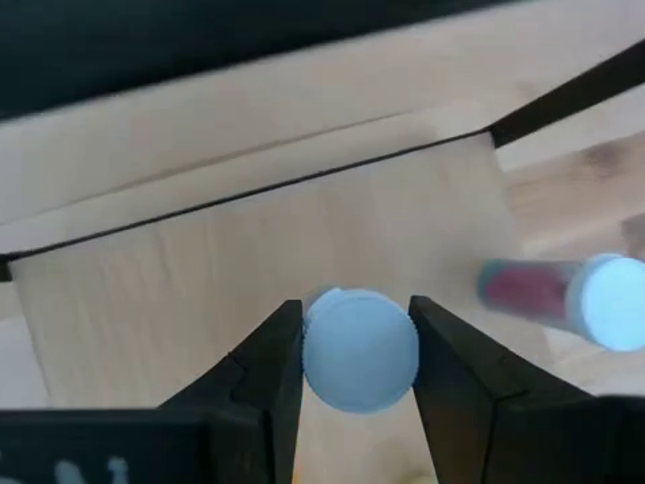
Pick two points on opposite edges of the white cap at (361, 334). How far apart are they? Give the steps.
Actual size ~ 2.5 cm
Endpoints: (357, 412), (364, 291)
Size in the image = sqrt((364 - 357)**2 + (412 - 291)**2) = 121 px
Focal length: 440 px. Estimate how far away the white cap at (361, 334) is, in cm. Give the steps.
Depth = focal length * actual size / size in the image = 440 * 2.5 / 121 = 9.1 cm
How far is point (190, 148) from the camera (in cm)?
21.8
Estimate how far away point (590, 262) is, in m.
0.131
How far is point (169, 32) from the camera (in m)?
0.218
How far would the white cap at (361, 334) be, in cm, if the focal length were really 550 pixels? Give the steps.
Depth = focal length * actual size / size in the image = 550 * 2.5 / 121 = 11.4 cm
